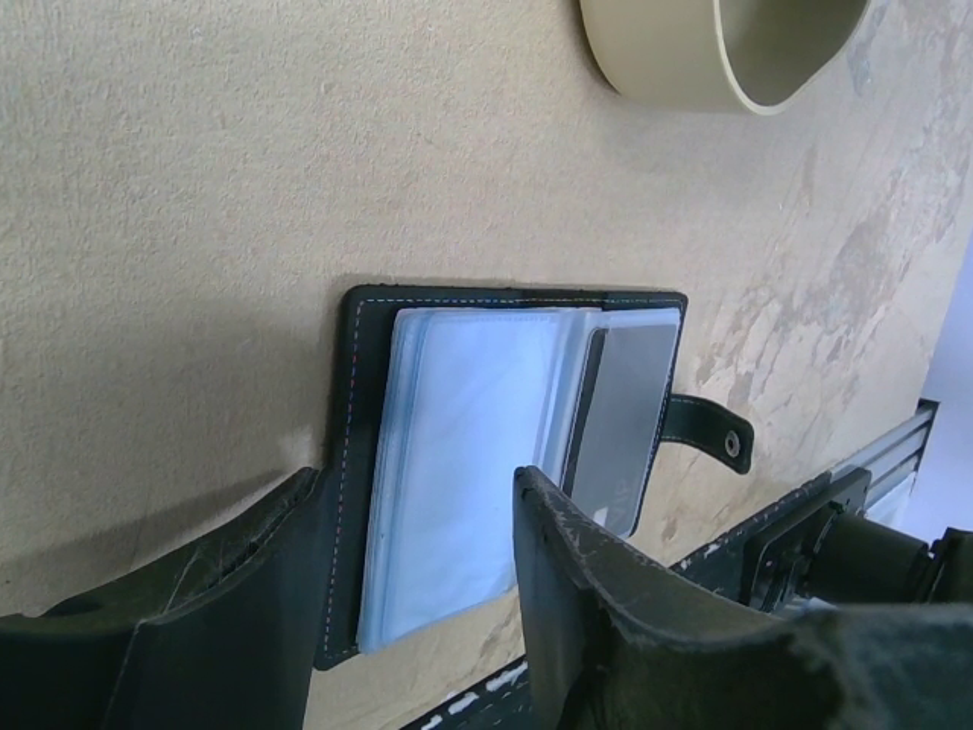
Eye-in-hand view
- The card holder seen at (569,380): how far in front of the fingers, along the direction the hand points?
[A] 85 millimetres
[B] 56 millimetres
- B
- Compute the lateral displacement of the card holder seen at (569,380) from the center of the fingertips.
[A] right: 43 millimetres
[B] left: 43 millimetres
- A
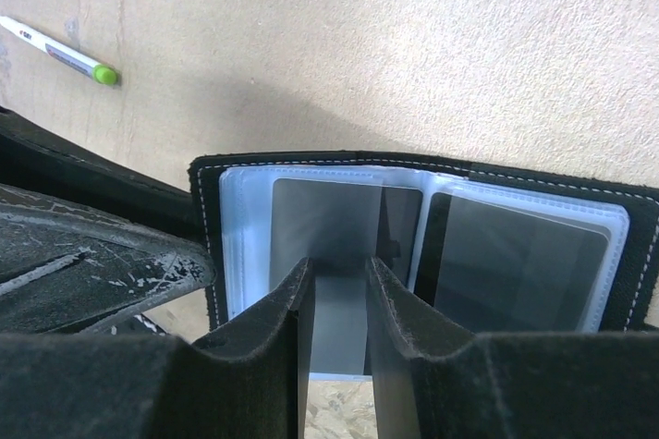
- The pen: how far in front of the fingers, along the direction the hand points?
[A] 70 millimetres
[B] 101 millimetres
[C] 146 millimetres
- C
- Compute the lateral displacement of the pen from the center of the fingertips.
[A] right: 166 millimetres
[B] left: 166 millimetres
- B
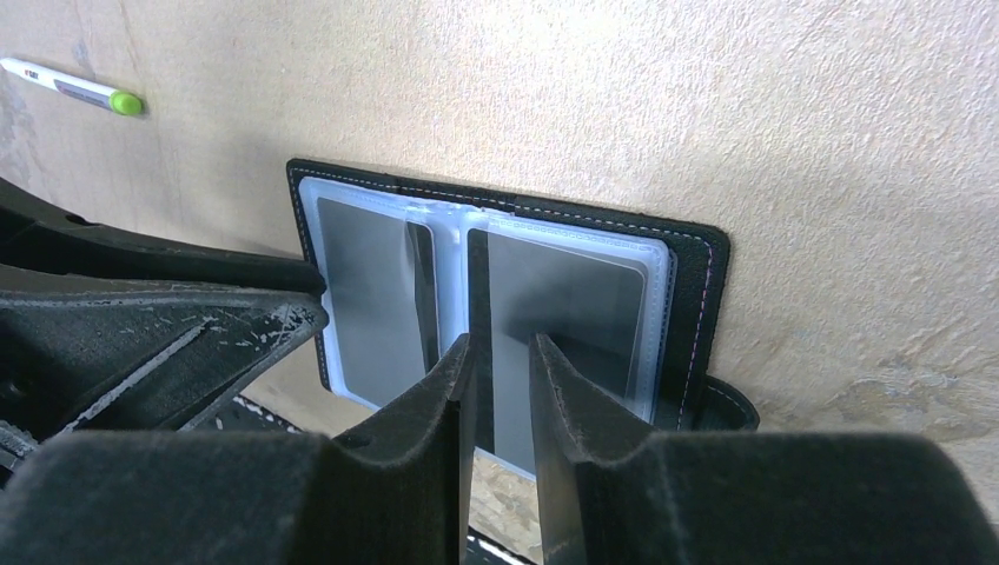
- The green cap: how far in front of the fingers, along the direction the hand points?
[A] 515 millimetres
[B] 125 millimetres
[C] 200 millimetres
[D] 321 millimetres
- B
- Compute the lateral displacement of the small black folding card holder seen at (699,403) from the center of the fingertips.
[A] left: 53 millimetres
[B] right: 53 millimetres
- B
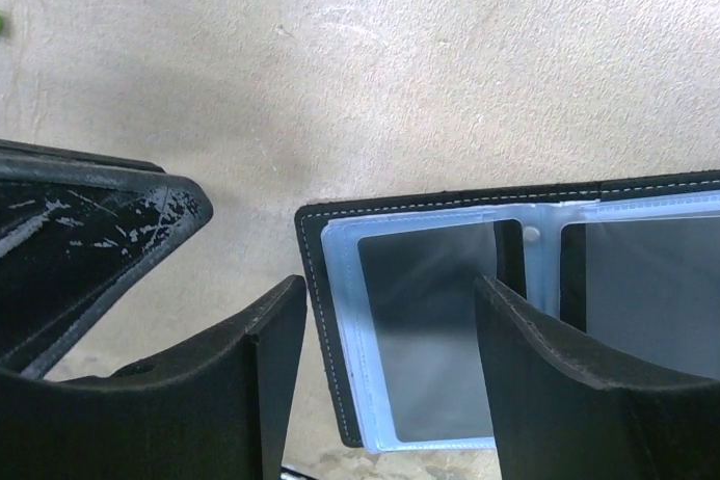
- Compute the lateral displacement of the card holder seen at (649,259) from the center of the fingertips.
[A] right: 82 millimetres
[B] left: 82 millimetres
- A
